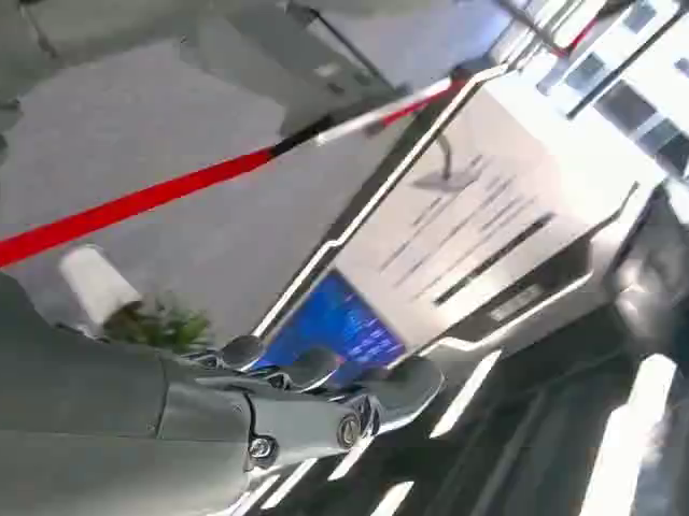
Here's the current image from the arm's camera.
Input: Which of these is closer to the viewer: pixel (129, 79) or pixel (225, 66)?
Output: pixel (225, 66)
Input: Tell me how far into the scene pixel (90, 168) sits, measured from the camera. Use m.
Output: about 2.23 metres
Input: distance camera pixel (329, 108)
Use m.
Output: about 0.99 metres
Input: For this image, determine the depth of pixel (502, 58). Use m.
Output: about 4.53 metres
Input: So how far is pixel (329, 108) from pixel (126, 123)? Use m.
Output: about 1.59 metres
Input: What's the distance to pixel (126, 123) from the camera position? Use m.
Output: about 2.16 metres
Input: Give me the depth of pixel (114, 139). Use m.
Output: about 2.19 metres
